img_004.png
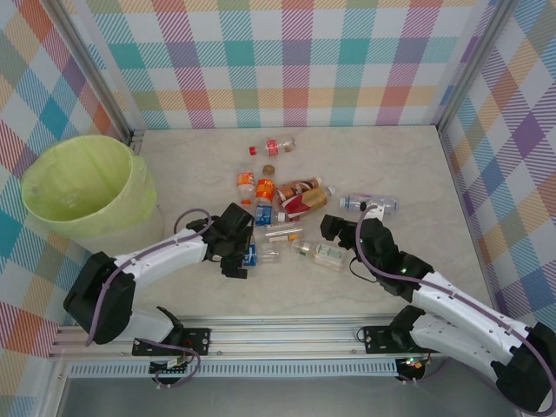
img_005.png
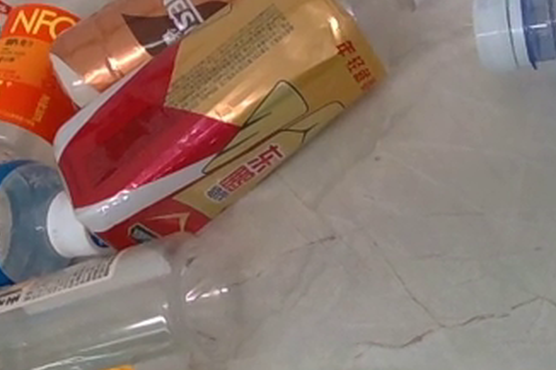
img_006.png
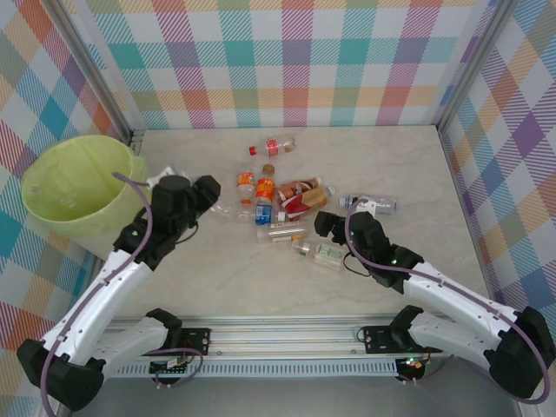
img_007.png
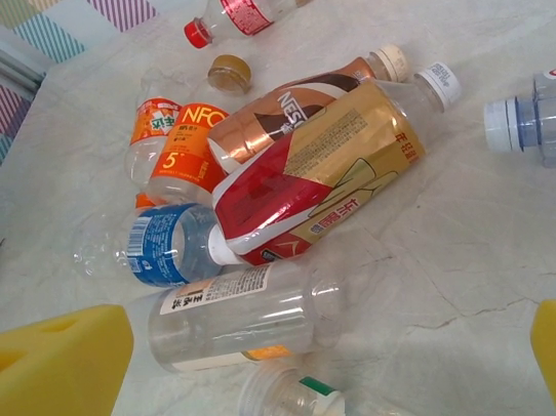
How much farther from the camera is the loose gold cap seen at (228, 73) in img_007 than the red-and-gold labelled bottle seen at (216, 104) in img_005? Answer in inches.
4.9
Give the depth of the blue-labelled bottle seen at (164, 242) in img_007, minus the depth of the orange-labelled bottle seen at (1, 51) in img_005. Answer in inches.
-3.0
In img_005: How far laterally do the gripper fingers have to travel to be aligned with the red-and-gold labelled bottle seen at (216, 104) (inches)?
0.5 left
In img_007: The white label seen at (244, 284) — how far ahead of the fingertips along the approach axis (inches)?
4.7
